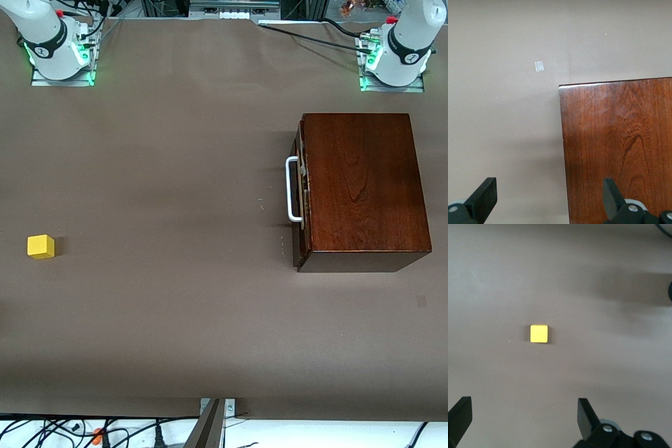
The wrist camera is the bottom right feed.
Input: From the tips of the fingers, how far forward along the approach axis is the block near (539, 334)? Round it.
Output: About 0.37 metres along the axis.
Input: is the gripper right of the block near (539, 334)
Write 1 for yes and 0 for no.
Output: 0
